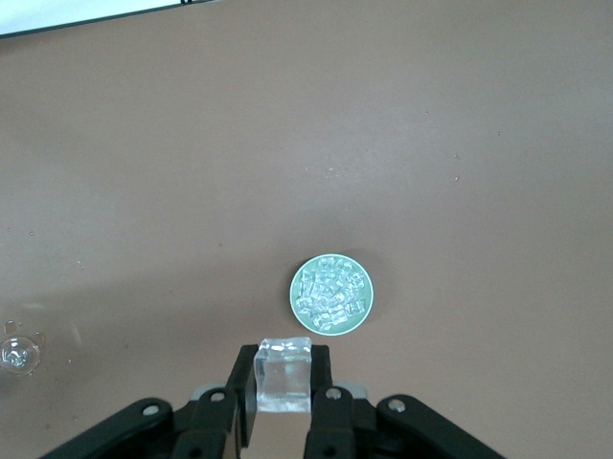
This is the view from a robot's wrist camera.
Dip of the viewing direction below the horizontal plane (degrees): 86
